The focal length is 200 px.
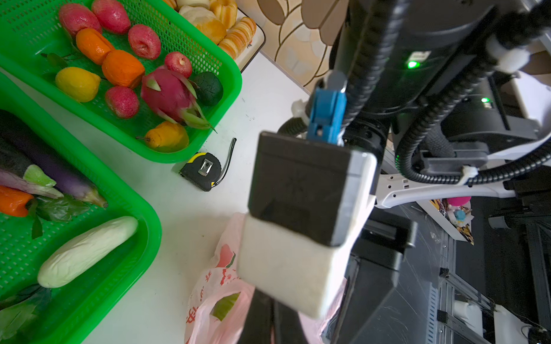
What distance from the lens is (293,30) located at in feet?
1.89

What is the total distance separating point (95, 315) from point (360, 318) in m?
0.32

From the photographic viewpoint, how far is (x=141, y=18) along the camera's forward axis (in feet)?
1.38

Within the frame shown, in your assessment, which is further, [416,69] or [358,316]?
[358,316]

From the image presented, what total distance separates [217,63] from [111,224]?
351 millimetres

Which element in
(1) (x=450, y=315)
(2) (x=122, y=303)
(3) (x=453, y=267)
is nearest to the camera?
(2) (x=122, y=303)

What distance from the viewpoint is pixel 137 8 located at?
1.340 feet

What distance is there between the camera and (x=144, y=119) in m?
0.41

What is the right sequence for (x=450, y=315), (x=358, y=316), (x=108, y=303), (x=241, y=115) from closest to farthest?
(x=358, y=316), (x=108, y=303), (x=241, y=115), (x=450, y=315)

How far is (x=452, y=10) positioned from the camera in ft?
0.27

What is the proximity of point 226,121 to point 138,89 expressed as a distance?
0.618 ft

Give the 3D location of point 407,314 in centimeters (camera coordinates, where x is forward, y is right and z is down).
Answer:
(56.9, 37.7, 37.9)

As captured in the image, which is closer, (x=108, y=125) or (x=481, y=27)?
(x=481, y=27)

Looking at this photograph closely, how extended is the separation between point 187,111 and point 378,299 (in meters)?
0.38

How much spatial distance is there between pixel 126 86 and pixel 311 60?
1.635 feet

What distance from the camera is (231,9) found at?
530 mm

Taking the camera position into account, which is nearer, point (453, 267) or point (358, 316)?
point (358, 316)

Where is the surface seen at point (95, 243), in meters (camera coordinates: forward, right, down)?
(0.295, -0.272, 0.100)

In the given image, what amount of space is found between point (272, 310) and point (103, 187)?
374mm

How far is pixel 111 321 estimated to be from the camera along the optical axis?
0.32 m

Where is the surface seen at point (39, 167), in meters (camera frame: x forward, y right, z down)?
(0.286, -0.348, -0.006)

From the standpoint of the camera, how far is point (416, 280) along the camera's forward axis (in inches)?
24.26

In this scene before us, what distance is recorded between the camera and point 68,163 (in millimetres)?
325
